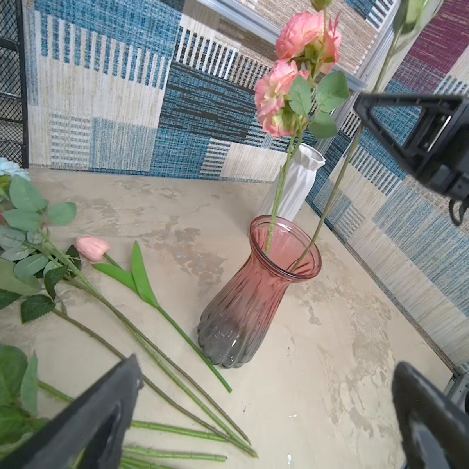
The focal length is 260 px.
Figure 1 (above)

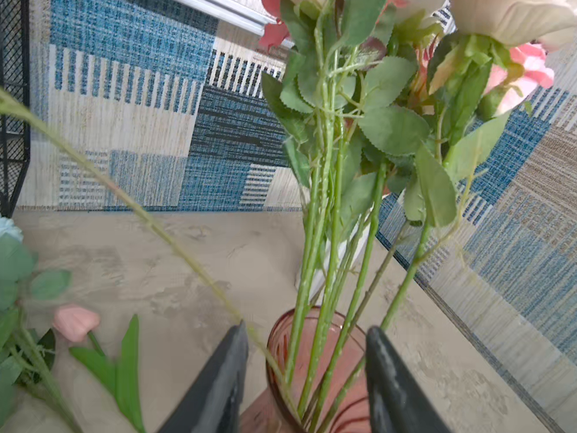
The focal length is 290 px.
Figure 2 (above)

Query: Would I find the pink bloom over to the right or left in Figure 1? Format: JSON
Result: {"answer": "left"}
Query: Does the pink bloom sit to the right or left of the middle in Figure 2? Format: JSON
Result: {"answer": "left"}
